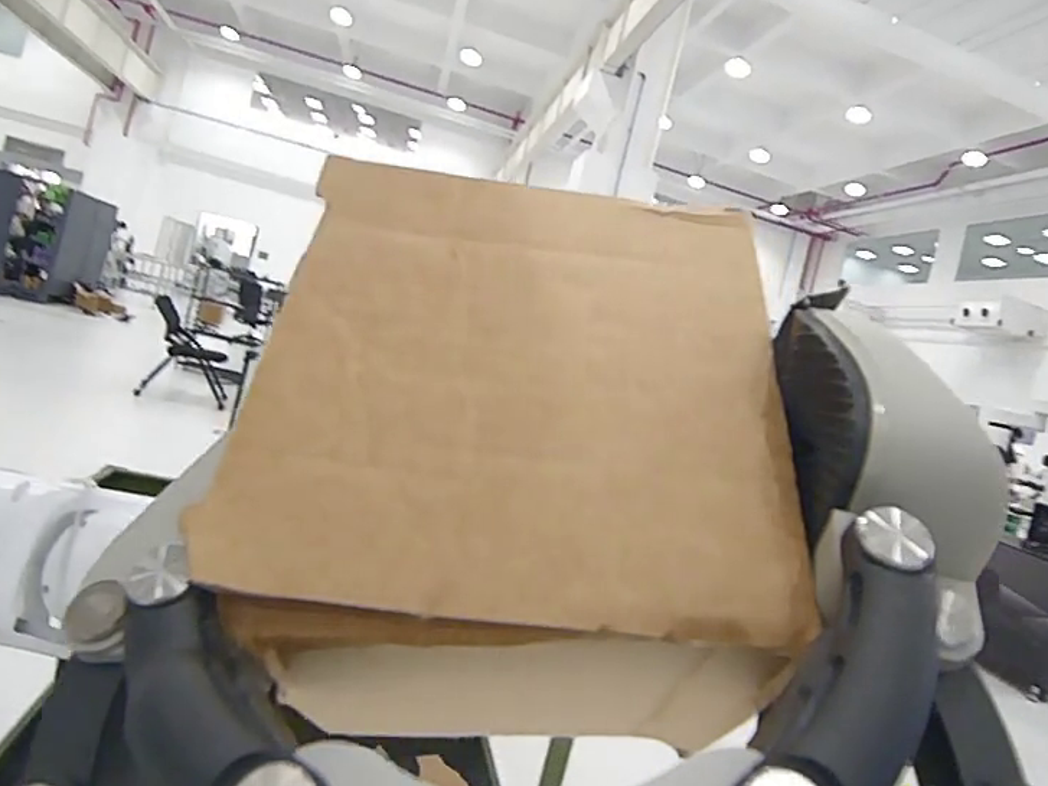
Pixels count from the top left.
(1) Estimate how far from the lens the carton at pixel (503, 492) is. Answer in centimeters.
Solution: 8.9cm
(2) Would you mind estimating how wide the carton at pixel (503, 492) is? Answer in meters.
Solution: 0.076m
